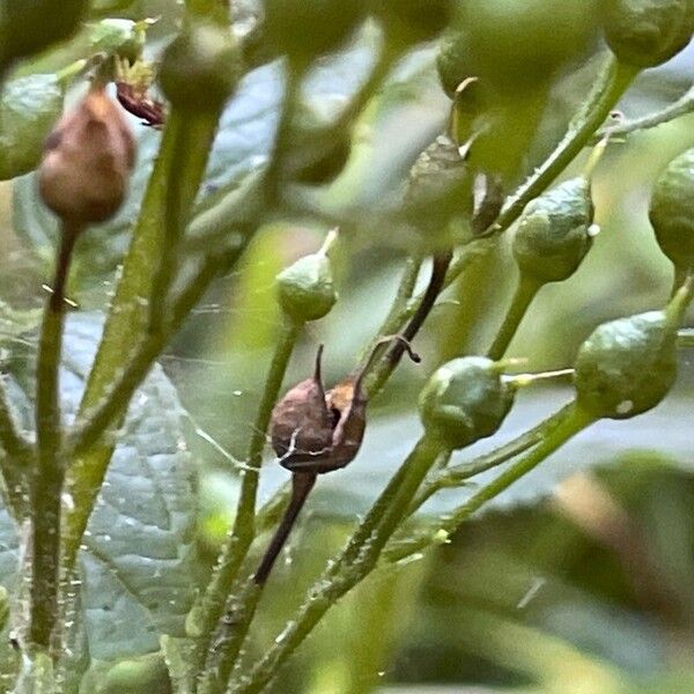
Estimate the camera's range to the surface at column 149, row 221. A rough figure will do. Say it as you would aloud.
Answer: fourteen centimetres
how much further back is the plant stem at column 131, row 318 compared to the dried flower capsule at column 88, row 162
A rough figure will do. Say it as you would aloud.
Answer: three centimetres
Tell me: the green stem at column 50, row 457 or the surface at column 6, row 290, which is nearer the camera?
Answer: the green stem at column 50, row 457
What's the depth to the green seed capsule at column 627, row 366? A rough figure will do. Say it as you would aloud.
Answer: fourteen centimetres
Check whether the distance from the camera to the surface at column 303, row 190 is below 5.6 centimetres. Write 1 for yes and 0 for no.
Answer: 0
